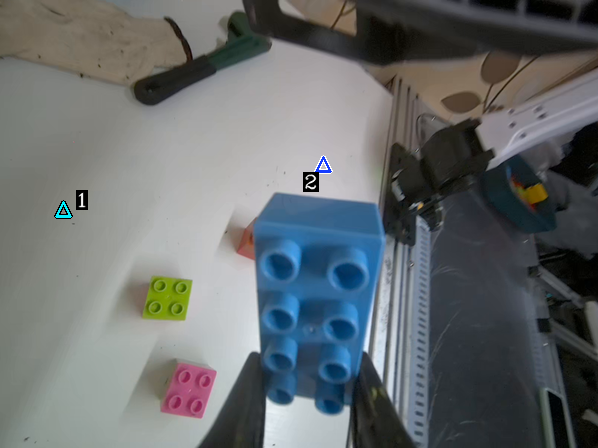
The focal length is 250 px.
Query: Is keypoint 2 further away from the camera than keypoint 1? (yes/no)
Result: yes
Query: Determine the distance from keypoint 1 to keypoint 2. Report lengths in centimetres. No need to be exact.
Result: about 31 centimeters
